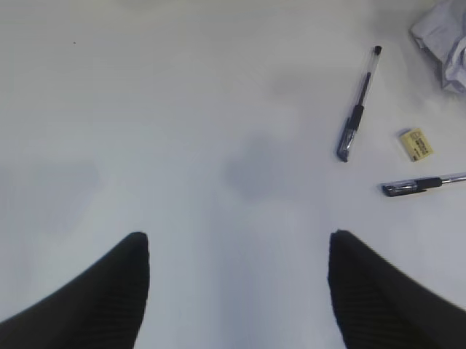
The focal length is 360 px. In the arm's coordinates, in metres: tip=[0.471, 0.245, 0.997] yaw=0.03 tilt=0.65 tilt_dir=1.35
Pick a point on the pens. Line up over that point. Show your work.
Pens: at (357, 110)
Spot straight below the gripper: (191, 256)
Gap right in the image ≈ 0.174 m
Gap up in the image ≈ 0.157 m
Image right, in the arm's axes = (cos(yaw), sin(yaw)) = (cos(0.03), sin(0.03)) = (1.000, 0.030)
Image up, in the arm's axes = (-sin(yaw), cos(yaw)) = (-0.030, 1.000)
Move = gap right · image right + gap up · image up = 0.174 · (1.000, 0.030) + 0.157 · (-0.030, 1.000) = (0.169, 0.162) m
Target = tip + move = (0.471, 0.245) + (0.169, 0.162) = (0.640, 0.407) m
Distance to move = √(0.169² + 0.162²) = 0.234 m
Already lined up (within 0.02 m)? 0.234 ≥ 0.02, so no
